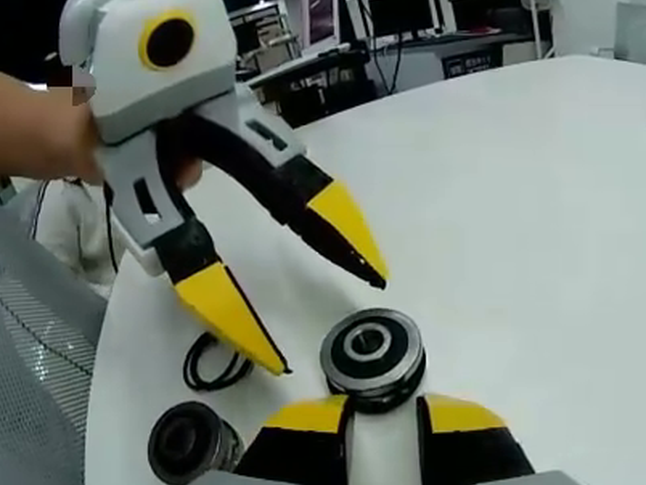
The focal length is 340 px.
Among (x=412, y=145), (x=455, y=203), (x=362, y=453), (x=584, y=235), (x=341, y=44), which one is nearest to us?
(x=362, y=453)

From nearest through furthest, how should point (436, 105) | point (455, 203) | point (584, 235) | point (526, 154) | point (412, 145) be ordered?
point (584, 235)
point (455, 203)
point (526, 154)
point (412, 145)
point (436, 105)

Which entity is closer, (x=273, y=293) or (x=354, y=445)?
(x=354, y=445)

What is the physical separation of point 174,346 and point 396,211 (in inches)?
7.17

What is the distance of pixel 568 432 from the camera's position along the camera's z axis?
8.4cm

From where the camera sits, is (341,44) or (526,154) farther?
(341,44)

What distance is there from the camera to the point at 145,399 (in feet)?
0.55

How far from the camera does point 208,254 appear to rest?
12.6cm

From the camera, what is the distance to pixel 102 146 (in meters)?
0.14

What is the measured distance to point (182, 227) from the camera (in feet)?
0.42

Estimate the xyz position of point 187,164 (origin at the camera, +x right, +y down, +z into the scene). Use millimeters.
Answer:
(-83, -46, 191)

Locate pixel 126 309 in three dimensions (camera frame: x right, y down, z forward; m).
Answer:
(-0.173, 0.057, 0.257)

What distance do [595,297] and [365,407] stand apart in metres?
0.12

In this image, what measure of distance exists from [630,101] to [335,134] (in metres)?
0.45

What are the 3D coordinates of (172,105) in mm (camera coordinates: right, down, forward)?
(-75, -65, 145)

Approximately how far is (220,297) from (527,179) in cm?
23.3

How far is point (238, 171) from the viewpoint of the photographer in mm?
170

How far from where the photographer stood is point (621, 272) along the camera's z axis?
0.13 m

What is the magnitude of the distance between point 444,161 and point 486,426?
10.30 inches

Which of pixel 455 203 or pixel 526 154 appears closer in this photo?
pixel 455 203

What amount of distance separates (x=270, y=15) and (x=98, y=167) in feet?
16.60

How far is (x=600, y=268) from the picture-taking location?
135mm

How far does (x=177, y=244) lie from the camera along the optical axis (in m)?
0.13
